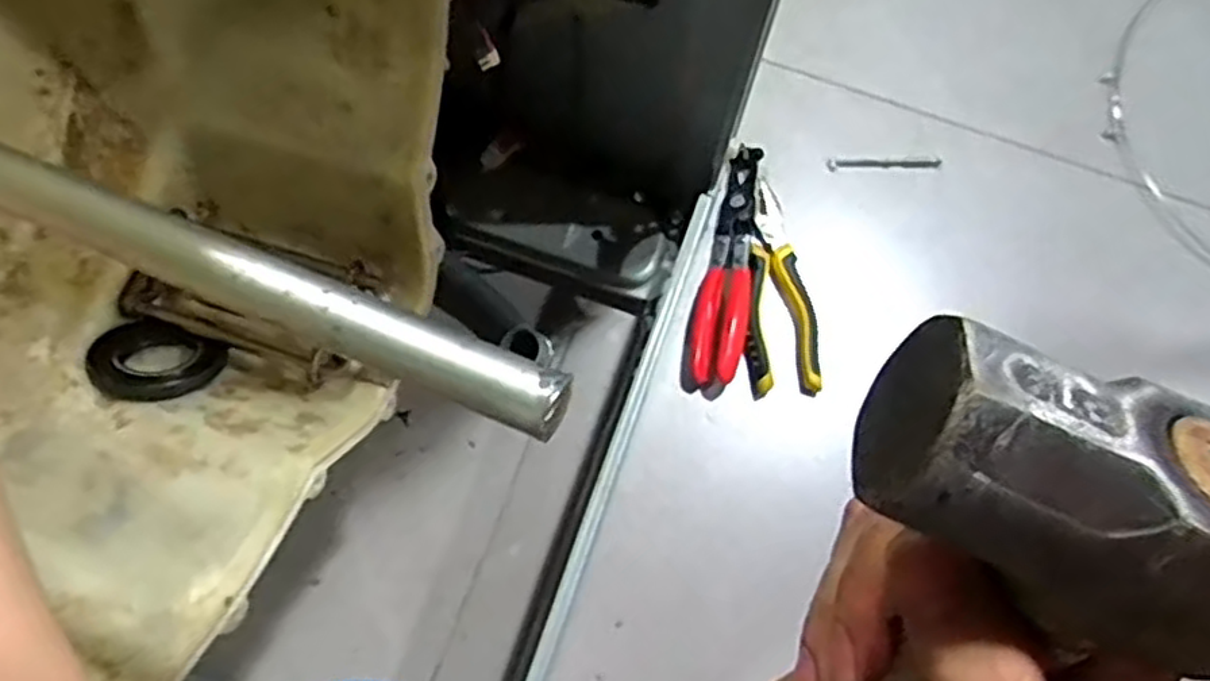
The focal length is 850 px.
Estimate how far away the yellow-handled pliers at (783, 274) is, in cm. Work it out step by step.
Edges: (757, 180), (774, 384)
Real size across the view ≈ 17.5 cm
Size in the image = √((774 − 757)² + (384 − 180)²) = 205 px
Depth = focal length × real size / size in the image = 850 × 17.5 / 205 = 72.6 cm
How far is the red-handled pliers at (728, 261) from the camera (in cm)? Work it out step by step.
Edges: (763, 150), (703, 392)
Real size across the view ≈ 21.4 cm
Size in the image = √((763 − 703)² + (392 − 150)²) = 249 px
Depth = focal length × real size / size in the image = 850 × 21.4 / 249 = 73.1 cm
